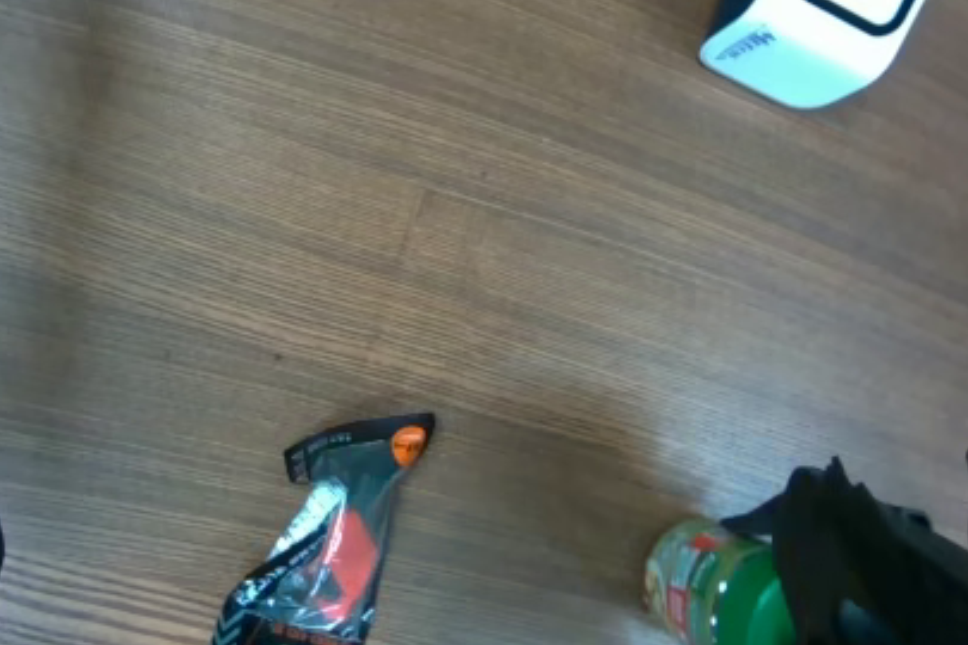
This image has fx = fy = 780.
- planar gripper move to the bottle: Right by 0.145 m, down by 0.225 m
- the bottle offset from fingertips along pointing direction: 0.166 m
